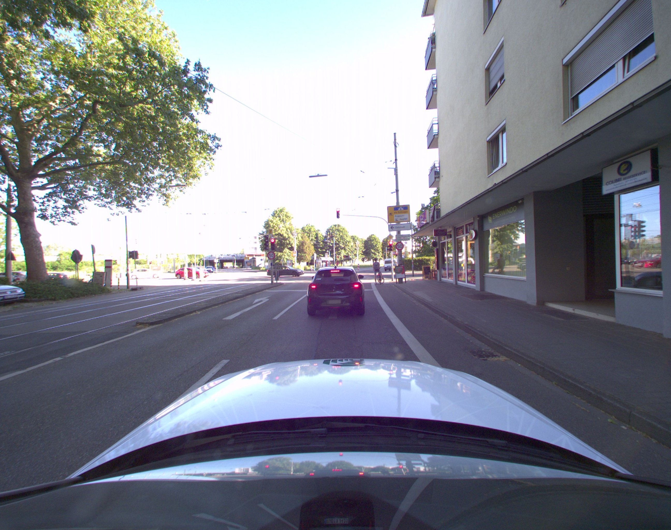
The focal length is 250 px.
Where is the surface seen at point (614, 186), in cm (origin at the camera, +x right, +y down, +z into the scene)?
(517, -143, 472)

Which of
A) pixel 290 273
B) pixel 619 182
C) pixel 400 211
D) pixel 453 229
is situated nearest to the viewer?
pixel 619 182

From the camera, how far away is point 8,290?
11528 millimetres

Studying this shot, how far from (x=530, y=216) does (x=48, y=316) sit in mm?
15319

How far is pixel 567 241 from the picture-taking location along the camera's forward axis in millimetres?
6960

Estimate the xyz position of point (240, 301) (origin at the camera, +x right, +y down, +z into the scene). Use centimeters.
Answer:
(-415, 157, 1044)

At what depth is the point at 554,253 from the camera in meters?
6.99

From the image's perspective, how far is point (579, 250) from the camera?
691cm

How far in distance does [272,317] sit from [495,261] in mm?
9213

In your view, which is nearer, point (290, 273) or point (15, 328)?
point (15, 328)

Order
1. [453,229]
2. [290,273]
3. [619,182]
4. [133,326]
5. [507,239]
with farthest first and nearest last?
[290,273], [453,229], [507,239], [133,326], [619,182]

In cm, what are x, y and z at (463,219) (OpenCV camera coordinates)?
(575, -201, 1171)

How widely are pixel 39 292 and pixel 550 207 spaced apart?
22539 mm

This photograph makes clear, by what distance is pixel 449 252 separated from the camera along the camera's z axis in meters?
15.1

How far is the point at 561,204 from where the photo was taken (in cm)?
697

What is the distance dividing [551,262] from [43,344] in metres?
12.1

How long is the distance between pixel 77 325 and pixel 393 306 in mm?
9066

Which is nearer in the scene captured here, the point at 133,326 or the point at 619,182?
the point at 619,182

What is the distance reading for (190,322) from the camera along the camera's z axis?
672cm

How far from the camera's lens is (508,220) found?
8574mm

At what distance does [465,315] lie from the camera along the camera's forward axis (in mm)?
6500

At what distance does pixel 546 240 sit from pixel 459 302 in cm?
290

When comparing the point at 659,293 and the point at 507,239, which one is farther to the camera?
the point at 507,239
